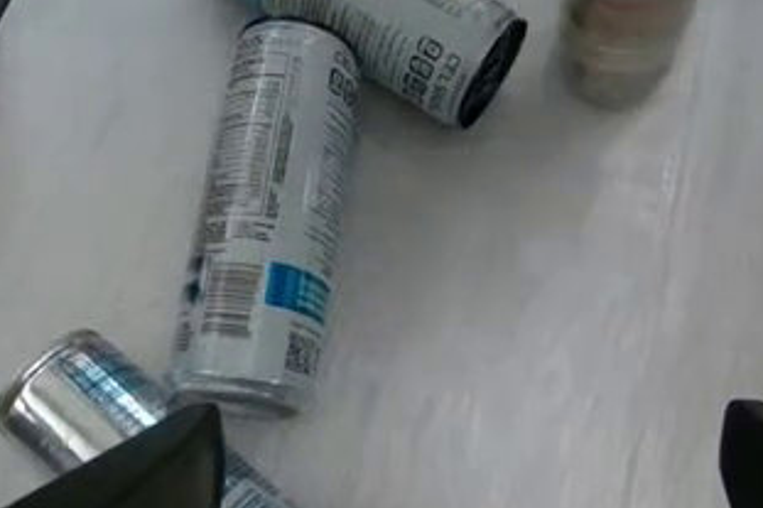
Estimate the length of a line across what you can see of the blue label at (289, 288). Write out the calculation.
Actual span ≈ 2.6 cm
Endpoints: (267, 280), (327, 302)
Apparent span = √((327 − 267)² + (302 − 280)²) = 64 px
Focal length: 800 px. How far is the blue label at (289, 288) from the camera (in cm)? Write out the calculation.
Distance = focal length × actual span / apparent span = 800 × 2.6 / 64 = 32.5 cm
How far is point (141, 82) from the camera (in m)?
0.381
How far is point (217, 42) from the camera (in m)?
0.388
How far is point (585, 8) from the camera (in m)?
0.330
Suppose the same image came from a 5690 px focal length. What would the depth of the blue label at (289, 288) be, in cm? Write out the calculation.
Distance = focal length × actual span / apparent span = 5690 × 2.6 / 64 = 231.2 cm
